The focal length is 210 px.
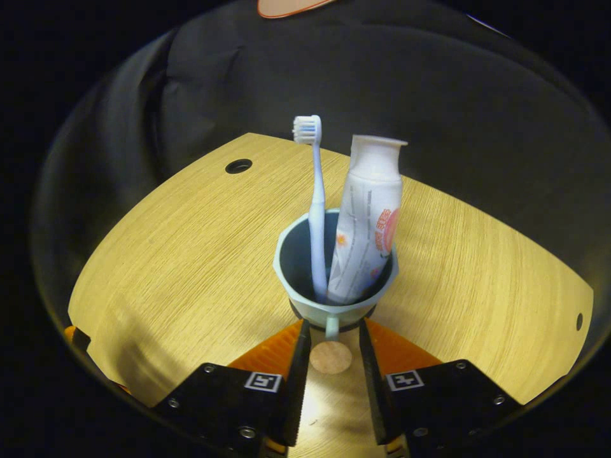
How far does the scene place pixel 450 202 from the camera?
308 millimetres

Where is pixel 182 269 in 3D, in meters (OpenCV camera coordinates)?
(-0.194, 0.068, 0.271)

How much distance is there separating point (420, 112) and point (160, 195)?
1.946ft

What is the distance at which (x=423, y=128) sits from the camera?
0.26m

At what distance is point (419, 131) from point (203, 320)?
45.5 centimetres

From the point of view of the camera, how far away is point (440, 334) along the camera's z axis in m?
0.17

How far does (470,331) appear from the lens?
159mm

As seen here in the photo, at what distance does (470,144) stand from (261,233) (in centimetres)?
37.5

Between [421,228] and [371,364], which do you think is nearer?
[371,364]

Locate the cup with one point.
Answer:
(332,313)

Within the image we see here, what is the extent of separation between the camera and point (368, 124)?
0.32 meters

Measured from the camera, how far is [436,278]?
0.722 ft

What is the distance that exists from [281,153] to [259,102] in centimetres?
16.6

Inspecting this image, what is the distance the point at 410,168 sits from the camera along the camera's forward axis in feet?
1.10

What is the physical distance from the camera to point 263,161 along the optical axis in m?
0.45

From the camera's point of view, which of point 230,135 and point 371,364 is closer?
point 371,364

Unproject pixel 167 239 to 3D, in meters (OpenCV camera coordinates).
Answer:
(-0.261, 0.019, 0.316)

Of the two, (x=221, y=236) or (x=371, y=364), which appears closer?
(x=371, y=364)
